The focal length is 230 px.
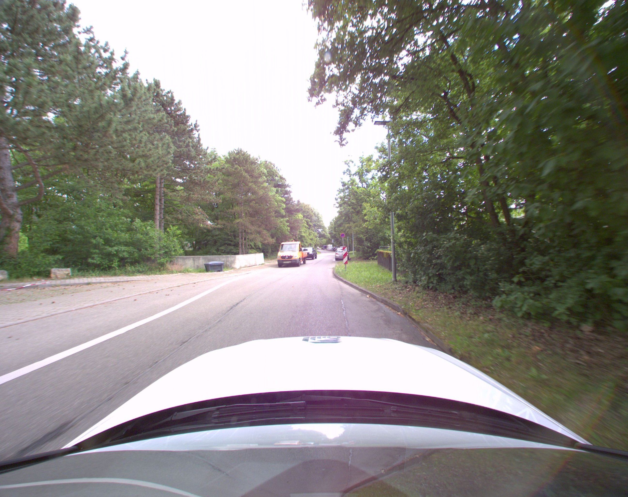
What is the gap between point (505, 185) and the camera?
2982mm

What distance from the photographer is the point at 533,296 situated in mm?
4142

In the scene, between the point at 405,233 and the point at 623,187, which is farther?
the point at 405,233

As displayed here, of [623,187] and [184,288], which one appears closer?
[623,187]

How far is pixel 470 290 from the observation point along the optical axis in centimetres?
543

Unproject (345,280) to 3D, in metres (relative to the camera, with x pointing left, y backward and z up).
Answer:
(-1.20, -10.46, -1.48)

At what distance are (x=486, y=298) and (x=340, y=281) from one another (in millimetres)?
6599

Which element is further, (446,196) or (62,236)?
(62,236)

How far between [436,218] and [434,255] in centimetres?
105

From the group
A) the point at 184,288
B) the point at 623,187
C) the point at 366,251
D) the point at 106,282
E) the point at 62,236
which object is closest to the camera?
the point at 623,187

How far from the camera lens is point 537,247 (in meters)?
4.42

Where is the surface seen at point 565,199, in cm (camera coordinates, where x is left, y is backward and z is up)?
(-244, -232, 47)

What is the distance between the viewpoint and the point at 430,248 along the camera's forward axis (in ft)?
21.6

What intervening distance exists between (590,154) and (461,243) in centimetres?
351

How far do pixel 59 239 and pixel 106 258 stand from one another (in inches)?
133

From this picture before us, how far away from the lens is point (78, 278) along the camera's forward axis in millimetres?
11879

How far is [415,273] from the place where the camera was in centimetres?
786

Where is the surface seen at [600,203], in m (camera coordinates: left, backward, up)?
(-2.59, -2.16, 0.40)

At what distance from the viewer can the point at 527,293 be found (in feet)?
14.2

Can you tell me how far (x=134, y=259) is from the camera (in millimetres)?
14256

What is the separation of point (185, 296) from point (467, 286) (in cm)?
852

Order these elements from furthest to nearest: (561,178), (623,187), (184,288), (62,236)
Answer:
1. (62,236)
2. (184,288)
3. (561,178)
4. (623,187)

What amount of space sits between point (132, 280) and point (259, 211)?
1399cm
